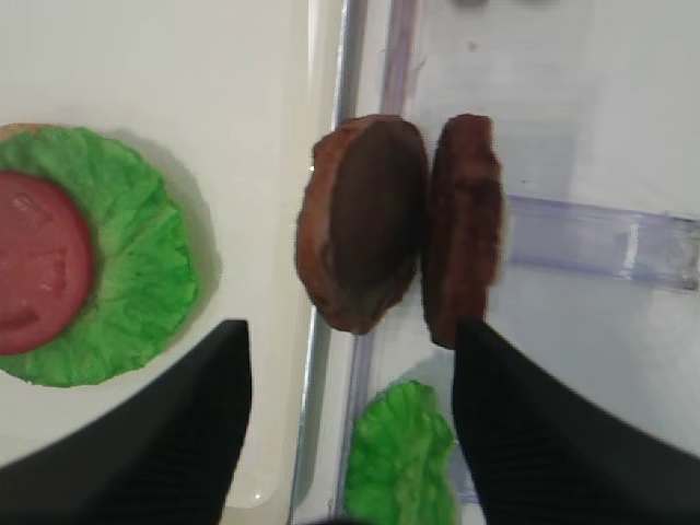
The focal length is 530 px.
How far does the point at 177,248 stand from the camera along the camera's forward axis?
0.242m

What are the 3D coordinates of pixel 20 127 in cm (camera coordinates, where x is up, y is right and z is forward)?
(5.4, -15.2, 24.5)

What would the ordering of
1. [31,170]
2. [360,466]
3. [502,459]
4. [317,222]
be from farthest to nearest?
[360,466]
[31,170]
[317,222]
[502,459]

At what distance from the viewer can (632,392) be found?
0.887 feet

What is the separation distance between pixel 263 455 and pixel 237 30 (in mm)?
213

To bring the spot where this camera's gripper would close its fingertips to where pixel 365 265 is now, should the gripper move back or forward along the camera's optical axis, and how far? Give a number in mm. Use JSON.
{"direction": "forward", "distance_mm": 81}

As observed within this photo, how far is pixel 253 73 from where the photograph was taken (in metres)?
0.255

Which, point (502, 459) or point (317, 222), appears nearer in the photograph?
point (502, 459)

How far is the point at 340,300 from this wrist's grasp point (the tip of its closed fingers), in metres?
0.070

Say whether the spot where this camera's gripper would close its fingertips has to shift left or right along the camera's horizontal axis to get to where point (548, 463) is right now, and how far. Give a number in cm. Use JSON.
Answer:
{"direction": "right", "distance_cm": 2.6}

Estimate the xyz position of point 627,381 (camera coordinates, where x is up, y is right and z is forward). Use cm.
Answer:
(-6.8, 13.7, 27.0)

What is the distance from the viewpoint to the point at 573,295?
0.867 ft

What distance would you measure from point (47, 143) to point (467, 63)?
0.194 m

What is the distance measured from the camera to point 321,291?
0.188 m

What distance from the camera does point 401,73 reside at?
254 mm

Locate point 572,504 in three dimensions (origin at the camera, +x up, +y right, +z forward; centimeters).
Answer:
(-3.0, 2.6, 6.3)

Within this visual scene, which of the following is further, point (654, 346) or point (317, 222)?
point (654, 346)

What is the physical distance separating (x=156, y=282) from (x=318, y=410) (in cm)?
10.4

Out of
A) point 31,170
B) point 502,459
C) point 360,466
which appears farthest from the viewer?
point 360,466

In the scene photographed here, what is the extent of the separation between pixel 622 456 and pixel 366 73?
21.9cm

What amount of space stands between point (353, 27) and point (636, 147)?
0.471 feet

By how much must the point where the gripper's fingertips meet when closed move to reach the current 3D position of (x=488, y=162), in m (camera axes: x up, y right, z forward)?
(0.052, 0.044, 0.051)

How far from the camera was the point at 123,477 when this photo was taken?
0.061m

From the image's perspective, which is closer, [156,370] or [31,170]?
[31,170]

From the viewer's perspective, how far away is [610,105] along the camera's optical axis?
0.822ft

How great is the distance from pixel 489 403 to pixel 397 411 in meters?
0.171

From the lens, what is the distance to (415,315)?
0.270 meters
